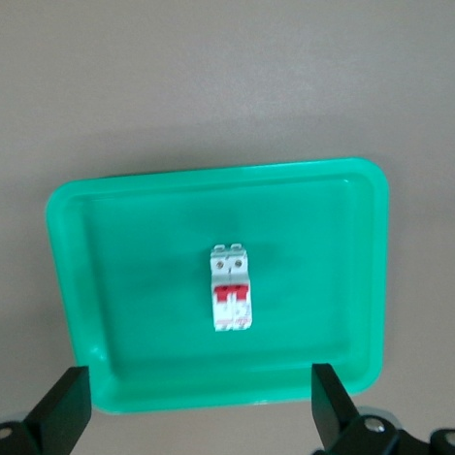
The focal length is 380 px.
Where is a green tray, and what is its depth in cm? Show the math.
Location: (133, 238)
Endpoints: (63, 299), (384, 274)
Size in pixels = sqrt((384 - 63)^2 + (299 - 274)^2) = 322 px
Actual size: about 33.2 cm
Depth = focal length * actual size / size in pixels = 380 * 33.2 / 322 = 39.2 cm
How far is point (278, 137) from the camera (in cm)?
36.8
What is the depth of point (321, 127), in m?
0.37
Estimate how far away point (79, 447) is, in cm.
46.5
